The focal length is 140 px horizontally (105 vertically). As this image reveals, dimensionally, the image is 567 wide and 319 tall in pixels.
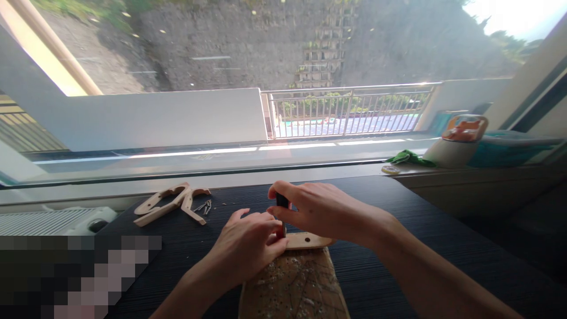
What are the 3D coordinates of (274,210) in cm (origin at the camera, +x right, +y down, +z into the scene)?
(-1.6, 8.4, 18.2)

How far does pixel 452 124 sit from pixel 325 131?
249.4 centimetres

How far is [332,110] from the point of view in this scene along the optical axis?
2.804 m

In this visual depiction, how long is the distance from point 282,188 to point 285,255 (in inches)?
6.11

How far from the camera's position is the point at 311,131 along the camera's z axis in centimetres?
285.1

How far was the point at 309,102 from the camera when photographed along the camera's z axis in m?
2.631

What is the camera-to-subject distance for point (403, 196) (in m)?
0.369

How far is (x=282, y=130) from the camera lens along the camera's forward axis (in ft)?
9.232

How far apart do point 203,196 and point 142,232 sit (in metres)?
0.146

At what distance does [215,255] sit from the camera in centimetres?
16.0

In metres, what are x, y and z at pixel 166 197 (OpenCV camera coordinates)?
(-0.359, 0.147, 0.424)

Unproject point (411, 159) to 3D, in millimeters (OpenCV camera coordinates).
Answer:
(476, -6, 539)

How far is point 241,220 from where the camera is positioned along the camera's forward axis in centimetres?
20.9

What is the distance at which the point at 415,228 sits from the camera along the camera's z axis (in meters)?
0.284

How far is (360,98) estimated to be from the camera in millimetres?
2638
